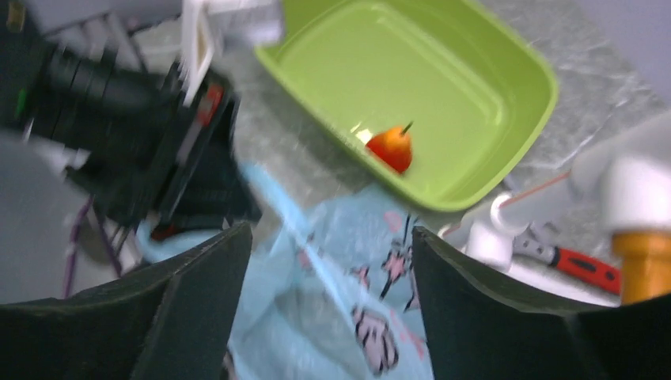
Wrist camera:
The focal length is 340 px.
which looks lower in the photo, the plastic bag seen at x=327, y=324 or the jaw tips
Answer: the plastic bag seen at x=327, y=324
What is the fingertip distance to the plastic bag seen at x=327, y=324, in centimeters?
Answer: 29 centimeters
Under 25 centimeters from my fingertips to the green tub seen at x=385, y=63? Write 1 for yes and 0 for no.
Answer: 0
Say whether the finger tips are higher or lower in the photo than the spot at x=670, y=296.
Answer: higher
